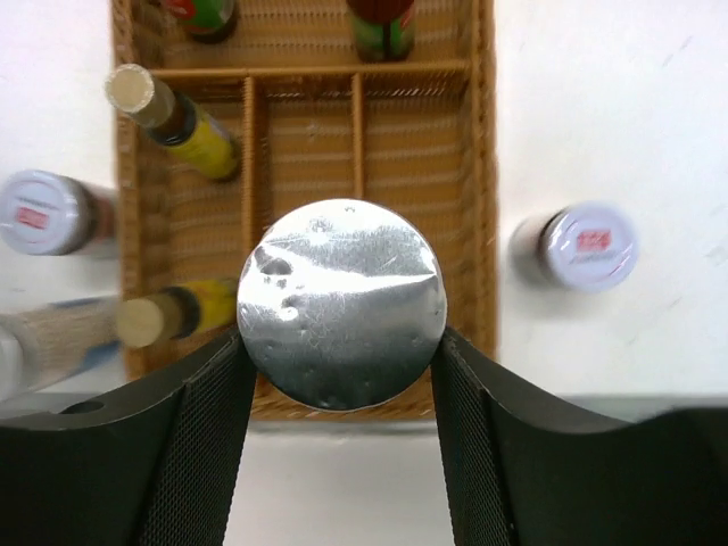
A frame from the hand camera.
**The point at (176, 412) — depth in centimeters? A rough figure will do.**
It's roughly 8 cm from the lens.

**Is it the point at (614, 148) or the point at (576, 230) that's closer to the camera?**
Closer: the point at (576, 230)

**Camera distance of the point at (333, 256) in centimeters? A rough figure will do.**
Close to 12 cm.

